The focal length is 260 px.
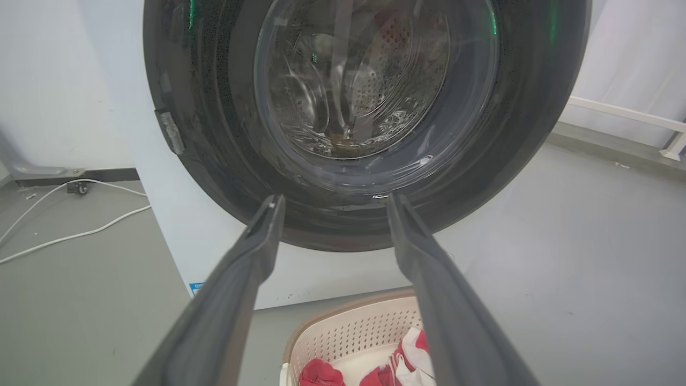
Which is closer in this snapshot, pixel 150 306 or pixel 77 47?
pixel 150 306

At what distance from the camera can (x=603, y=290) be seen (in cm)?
67.2

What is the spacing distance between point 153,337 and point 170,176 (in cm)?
41.3

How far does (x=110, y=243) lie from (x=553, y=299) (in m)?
1.209

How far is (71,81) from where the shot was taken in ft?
2.478

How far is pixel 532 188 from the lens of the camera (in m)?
1.063

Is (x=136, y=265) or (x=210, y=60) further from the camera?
(x=136, y=265)

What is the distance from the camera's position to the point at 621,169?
49.81 inches

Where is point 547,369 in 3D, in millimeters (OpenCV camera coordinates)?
(420, 377, 507)

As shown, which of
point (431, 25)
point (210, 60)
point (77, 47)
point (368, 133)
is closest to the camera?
point (210, 60)

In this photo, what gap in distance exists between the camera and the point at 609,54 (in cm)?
120.4

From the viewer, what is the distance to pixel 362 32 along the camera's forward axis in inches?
12.64

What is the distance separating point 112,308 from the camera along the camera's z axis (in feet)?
1.870

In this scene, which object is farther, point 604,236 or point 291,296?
point 604,236

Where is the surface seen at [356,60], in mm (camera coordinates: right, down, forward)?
(20, -163, 341)

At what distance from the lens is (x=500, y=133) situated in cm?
37.6

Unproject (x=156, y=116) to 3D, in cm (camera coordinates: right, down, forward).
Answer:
(-19.0, -7.0, 26.4)

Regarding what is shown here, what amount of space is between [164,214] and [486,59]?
48.5 cm

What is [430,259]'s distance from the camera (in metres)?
0.073

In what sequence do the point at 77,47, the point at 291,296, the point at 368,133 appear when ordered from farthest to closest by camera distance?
the point at 77,47 > the point at 291,296 > the point at 368,133

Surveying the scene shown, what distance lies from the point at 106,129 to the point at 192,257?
76.6 centimetres

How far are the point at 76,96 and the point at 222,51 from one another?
0.900 m

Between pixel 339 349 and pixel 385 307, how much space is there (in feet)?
0.406
